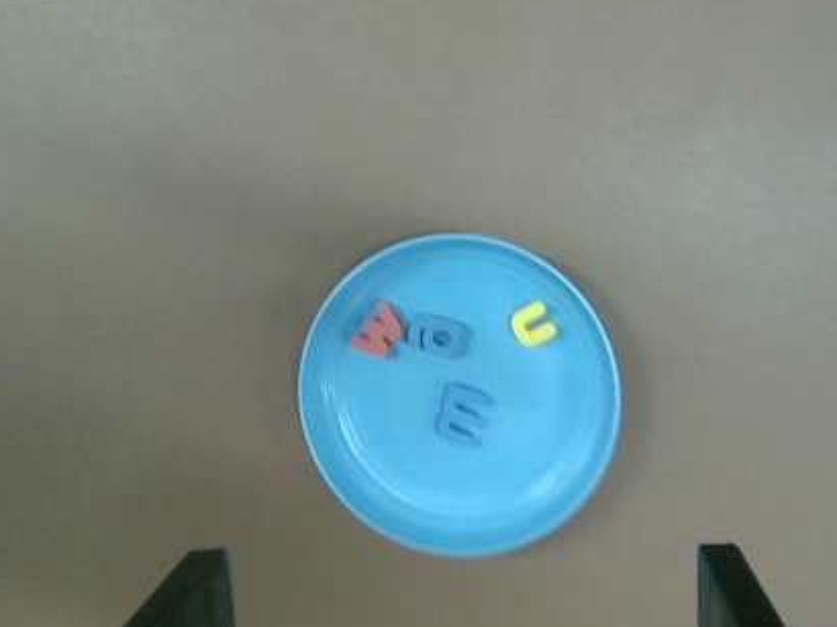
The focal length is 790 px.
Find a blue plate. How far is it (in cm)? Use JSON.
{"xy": [462, 399], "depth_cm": 49.5}
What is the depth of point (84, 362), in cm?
52.9
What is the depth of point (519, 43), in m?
0.487
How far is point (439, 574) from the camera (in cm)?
51.2
